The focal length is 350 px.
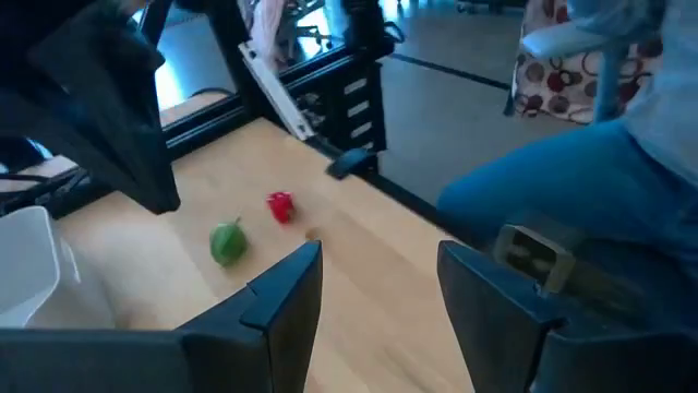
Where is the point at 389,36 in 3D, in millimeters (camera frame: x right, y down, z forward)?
(65, -277, 595)

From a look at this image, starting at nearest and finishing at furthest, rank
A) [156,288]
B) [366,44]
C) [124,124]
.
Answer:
[124,124] → [156,288] → [366,44]

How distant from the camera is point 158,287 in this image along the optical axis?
315mm

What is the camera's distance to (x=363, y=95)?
613 mm

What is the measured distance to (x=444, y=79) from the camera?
2.028m

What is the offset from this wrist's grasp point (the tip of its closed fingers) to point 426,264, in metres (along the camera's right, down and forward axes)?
(0.052, 0.034, 0.182)

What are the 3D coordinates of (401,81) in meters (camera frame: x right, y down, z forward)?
(0.296, -0.704, 2.083)

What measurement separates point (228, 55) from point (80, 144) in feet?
1.172

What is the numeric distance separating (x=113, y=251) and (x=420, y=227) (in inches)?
12.19

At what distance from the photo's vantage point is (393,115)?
1.822 metres

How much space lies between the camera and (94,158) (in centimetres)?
14.7

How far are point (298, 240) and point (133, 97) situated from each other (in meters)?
0.202

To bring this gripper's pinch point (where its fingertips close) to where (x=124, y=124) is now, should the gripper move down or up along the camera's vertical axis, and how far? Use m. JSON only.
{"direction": "up", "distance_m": 0.051}

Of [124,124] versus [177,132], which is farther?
[177,132]

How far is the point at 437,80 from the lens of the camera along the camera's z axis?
79.85 inches

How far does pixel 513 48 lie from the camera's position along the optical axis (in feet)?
7.163

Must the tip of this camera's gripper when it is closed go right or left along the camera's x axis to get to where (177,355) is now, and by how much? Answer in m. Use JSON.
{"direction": "left", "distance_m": 0.027}

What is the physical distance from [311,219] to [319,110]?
277mm

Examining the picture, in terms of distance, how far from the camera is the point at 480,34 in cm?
241.2

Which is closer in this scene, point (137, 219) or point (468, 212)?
point (468, 212)

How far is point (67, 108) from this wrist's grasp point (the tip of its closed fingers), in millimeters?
144

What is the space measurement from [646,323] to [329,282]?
0.218 meters

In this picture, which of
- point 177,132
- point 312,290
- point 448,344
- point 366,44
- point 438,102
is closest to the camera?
point 312,290

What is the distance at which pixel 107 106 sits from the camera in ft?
0.468

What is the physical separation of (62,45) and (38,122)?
0.033m

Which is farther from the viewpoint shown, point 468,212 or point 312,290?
point 468,212

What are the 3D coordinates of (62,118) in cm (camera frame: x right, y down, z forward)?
(-11.7, -3.3, 14.1)
